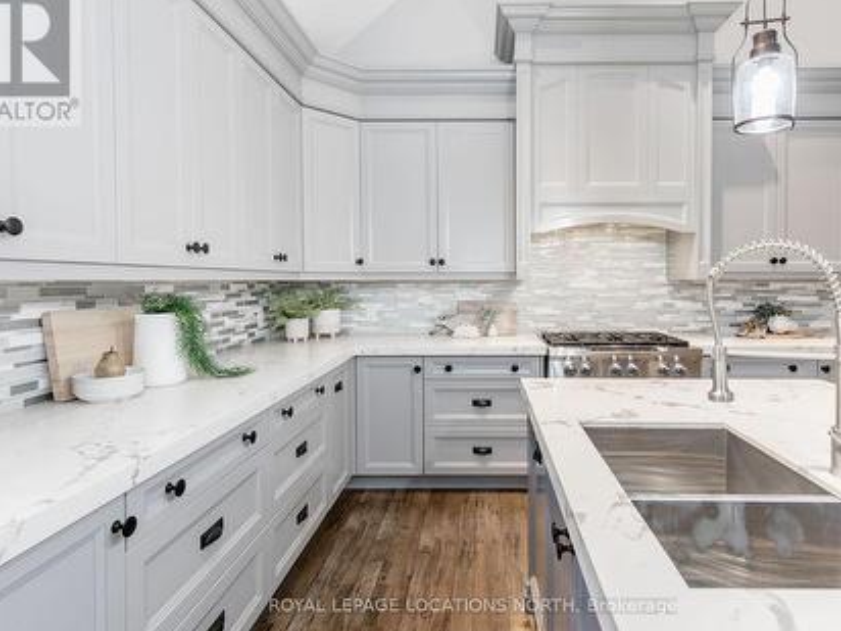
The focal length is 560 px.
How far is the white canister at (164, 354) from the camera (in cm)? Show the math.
Endpoints: (160, 313), (160, 386)
True span: about 25.6 cm
Span in the image = 386 - 313 = 73 px
Depth = focal length * true span / span in the image = 560 * 25.6 / 73 = 196.4 cm
